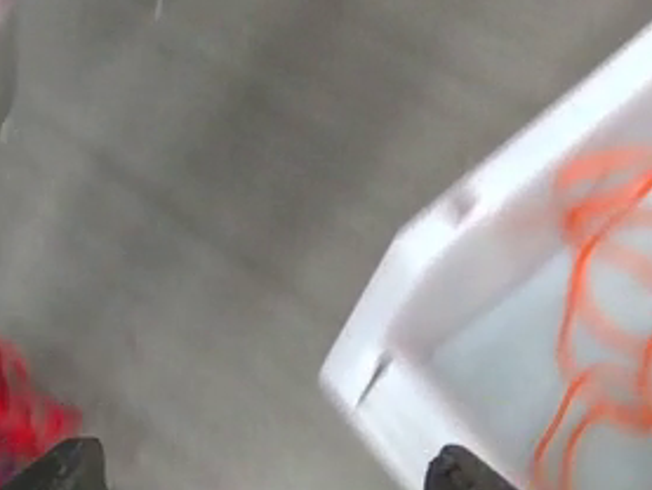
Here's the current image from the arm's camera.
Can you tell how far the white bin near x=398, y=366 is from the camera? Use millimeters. 270mm
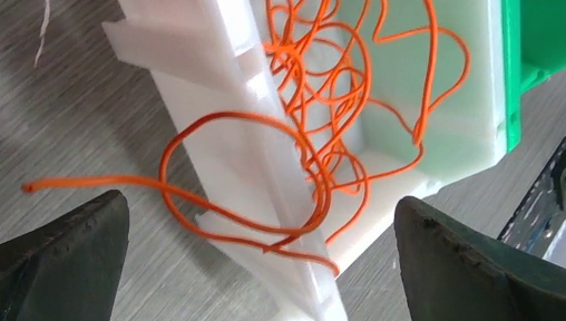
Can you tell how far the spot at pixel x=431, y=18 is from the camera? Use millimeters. 187mm
